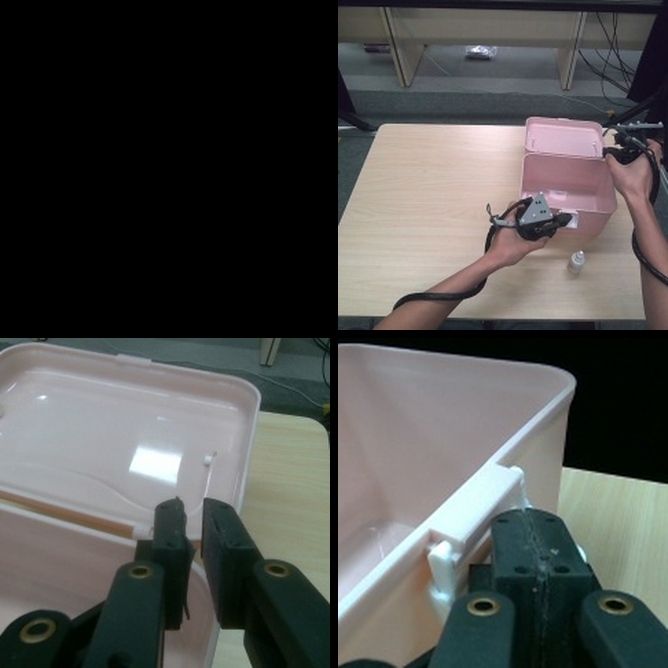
distance from pixel <568, 583> to the white latch clip near <475, 515> (millimeters)? A rough figure will do. -> They're about 24 millimeters apart.
What distance separates pixel <457, 391> from pixel <466, 517> (millimeters)? A rough figure will do. -> ~145 millimeters
does the camera sit more than 40 millimeters from the white latch clip near <475, 515>
Return a boolean. -> true
distance from pixel <377, 632> to pixel <592, 508> (millimeters)? A rough figure will do. -> Best guess: 257 millimeters.
In three-dimensional space, how far apart are pixel <562, 592> and pixel <353, 460> (millimeters)? A rough figure will do. -> About 222 millimeters apart.
Where along the depth axis is pixel <353, 460>, counting from the camera (millimeters)? A rough figure will do. -> It's 261 millimeters away.
